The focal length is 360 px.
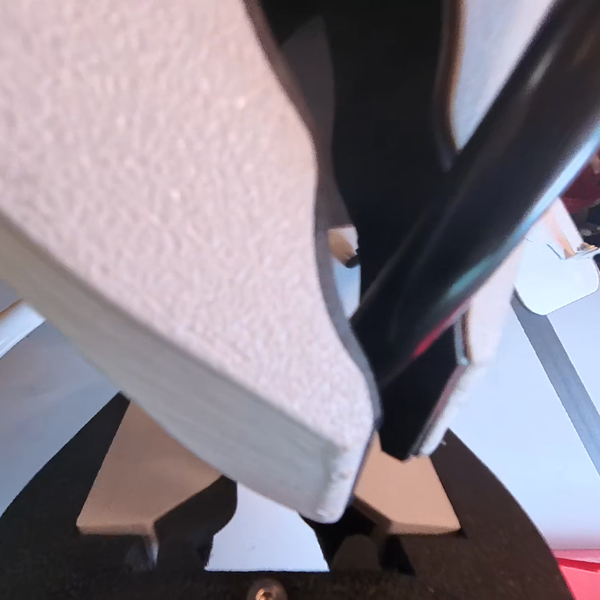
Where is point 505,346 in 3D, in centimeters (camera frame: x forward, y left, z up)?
(35.4, -19.2, -4.7)

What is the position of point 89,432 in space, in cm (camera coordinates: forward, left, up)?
(7.3, 4.7, -2.9)

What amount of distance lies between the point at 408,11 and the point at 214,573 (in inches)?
2.72

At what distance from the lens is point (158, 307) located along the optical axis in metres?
0.024

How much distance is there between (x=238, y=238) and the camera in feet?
0.087

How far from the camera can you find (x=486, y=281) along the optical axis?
3.8cm

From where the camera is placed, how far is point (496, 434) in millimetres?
308

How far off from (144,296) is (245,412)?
0.013m

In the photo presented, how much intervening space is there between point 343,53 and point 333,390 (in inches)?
1.49

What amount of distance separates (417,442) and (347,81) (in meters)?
0.047

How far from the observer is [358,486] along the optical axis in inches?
2.56

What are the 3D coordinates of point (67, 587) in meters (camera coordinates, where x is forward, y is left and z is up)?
(0.046, 0.035, -0.043)

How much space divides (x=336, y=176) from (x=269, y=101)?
23 millimetres

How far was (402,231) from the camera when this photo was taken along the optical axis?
43 mm

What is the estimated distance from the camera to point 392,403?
5.0 centimetres

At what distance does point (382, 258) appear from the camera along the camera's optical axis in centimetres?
4.7

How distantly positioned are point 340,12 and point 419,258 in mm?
29

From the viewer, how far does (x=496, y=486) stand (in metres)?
0.068
